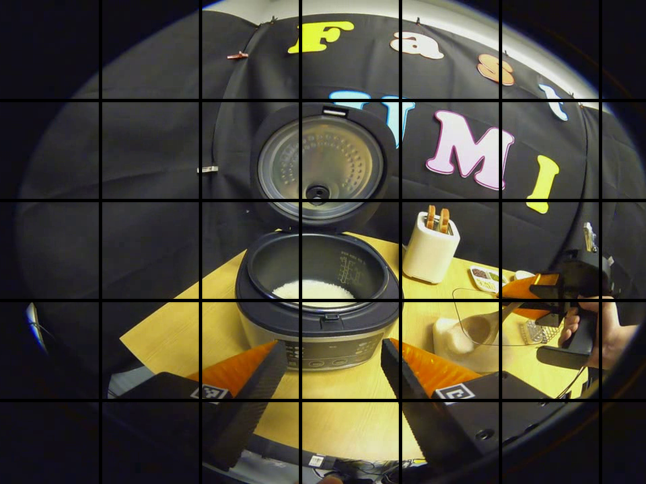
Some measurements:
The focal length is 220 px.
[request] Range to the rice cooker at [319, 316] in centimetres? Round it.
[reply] ~22 centimeters.
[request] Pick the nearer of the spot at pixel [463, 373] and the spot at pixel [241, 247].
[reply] The spot at pixel [463, 373].
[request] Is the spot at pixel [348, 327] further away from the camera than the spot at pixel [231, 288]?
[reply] No.
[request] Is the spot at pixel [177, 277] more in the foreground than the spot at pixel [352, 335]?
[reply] No.
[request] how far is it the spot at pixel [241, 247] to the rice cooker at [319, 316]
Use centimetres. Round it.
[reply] ~86 centimeters.
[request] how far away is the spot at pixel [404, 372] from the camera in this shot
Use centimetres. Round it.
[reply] ~9 centimeters.
